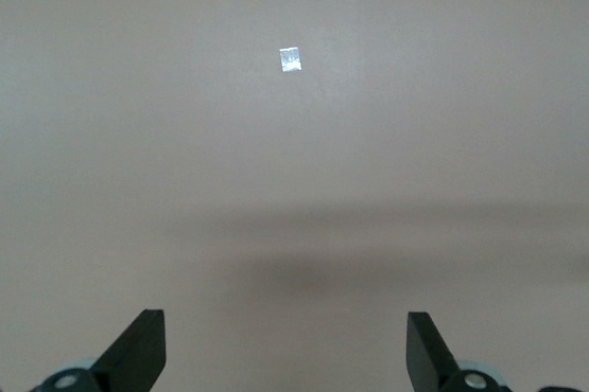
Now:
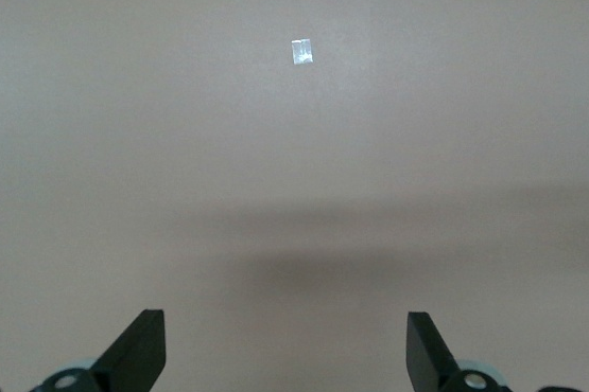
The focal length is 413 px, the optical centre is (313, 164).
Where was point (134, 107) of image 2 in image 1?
[127, 117]
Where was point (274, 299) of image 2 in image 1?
[268, 303]
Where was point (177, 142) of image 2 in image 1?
[170, 150]
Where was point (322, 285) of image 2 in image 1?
[315, 288]
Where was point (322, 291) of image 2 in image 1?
[315, 294]
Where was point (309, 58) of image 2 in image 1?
[297, 66]
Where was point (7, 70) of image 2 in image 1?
[2, 83]
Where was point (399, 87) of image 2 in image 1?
[386, 92]
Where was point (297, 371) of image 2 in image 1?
[293, 373]
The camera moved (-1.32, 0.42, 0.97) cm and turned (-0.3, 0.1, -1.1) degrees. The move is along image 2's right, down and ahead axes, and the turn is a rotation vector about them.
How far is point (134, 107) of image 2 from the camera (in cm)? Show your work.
Match in image 1: (127, 117)
Lens distortion: small
With the camera's turn undone = (127, 117) rotated by (0.3, -0.1, 1.1) degrees = (127, 111)
Disparity in x = 127 − 134 = -7 px, too small to triangulate
Estimated depth ≈ 53.8 cm
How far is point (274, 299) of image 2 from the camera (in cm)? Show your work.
Match in image 1: (268, 303)
Lens distortion: small
With the camera's turn undone = (268, 303) rotated by (0.3, -0.1, 1.1) degrees = (265, 300)
Disparity in x = 265 − 274 = -9 px, too small to triangulate
Estimated depth ≈ 56.3 cm
